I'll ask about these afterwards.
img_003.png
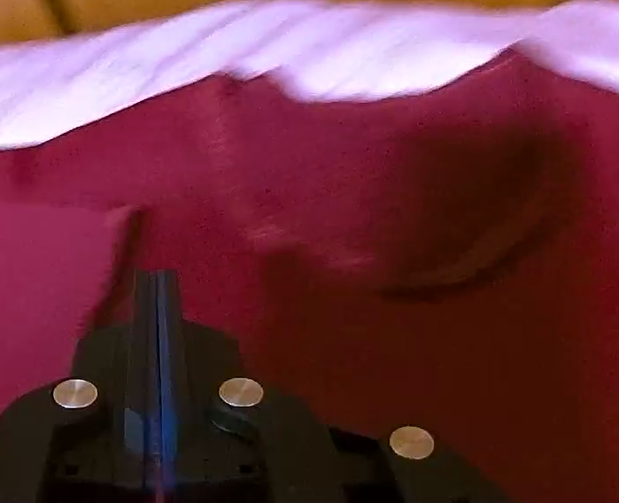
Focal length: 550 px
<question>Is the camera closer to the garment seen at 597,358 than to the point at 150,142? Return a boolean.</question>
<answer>True</answer>
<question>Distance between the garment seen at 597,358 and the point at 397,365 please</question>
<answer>Approximately 7.1 centimetres</answer>
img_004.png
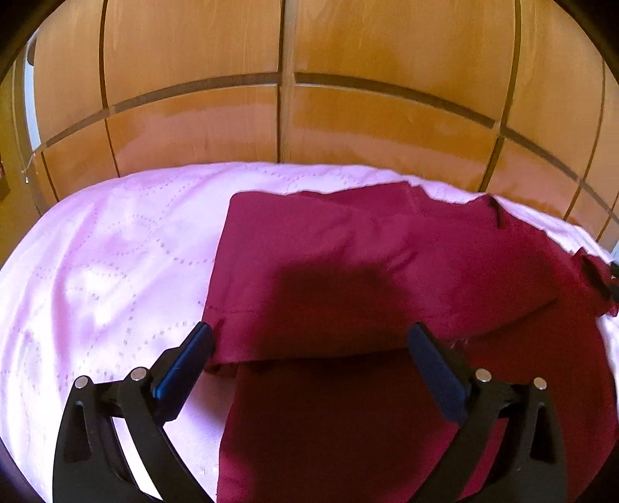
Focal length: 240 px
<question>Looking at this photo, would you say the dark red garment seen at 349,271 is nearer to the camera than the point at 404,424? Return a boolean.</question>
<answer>False</answer>
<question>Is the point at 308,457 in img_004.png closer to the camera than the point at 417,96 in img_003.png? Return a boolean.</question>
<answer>True</answer>
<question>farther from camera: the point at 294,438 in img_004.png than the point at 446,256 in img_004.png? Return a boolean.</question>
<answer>False</answer>
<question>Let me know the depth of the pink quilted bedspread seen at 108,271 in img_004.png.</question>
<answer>Approximately 17.3 centimetres</answer>
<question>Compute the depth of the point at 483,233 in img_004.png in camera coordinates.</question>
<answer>Approximately 19.9 centimetres</answer>
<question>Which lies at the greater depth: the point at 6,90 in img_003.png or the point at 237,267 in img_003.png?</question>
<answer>The point at 6,90 in img_003.png</answer>
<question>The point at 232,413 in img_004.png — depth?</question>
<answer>Approximately 9.9 centimetres</answer>
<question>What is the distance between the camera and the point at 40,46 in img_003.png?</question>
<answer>Approximately 31.3 centimetres</answer>
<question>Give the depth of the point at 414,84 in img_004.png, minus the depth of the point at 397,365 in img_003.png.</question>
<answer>10.9 centimetres</answer>
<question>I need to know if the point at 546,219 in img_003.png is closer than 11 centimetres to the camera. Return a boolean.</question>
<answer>False</answer>
